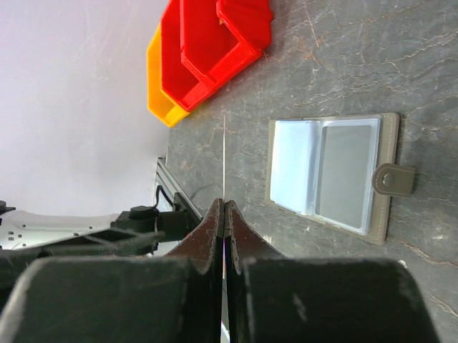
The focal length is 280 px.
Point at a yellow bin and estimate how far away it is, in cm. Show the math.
Location: (162, 106)
Edge pixels: (148, 48), (173, 126)
Apparent span = sqrt((173 - 148)**2 + (126 - 48)**2) = 82 px
Actual span ~ 18.4 cm
Depth = focal length * actual span / apparent span = 280 * 18.4 / 82 = 62.8 cm
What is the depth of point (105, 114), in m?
0.734
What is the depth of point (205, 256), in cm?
7.7
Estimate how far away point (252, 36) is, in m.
0.327
